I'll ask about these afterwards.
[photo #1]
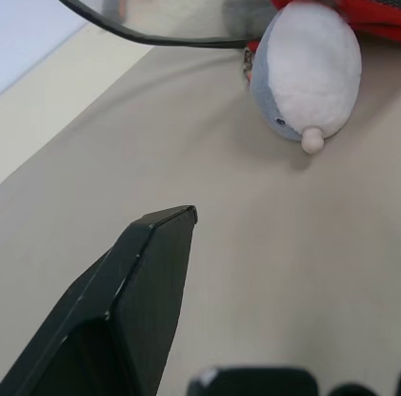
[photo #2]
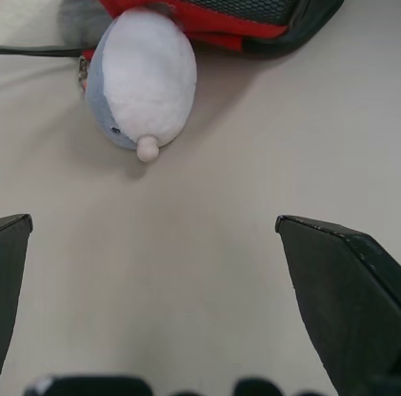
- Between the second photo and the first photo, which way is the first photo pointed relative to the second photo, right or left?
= left
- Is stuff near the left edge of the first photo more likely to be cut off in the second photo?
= yes
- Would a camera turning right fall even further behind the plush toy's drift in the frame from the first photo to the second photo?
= yes
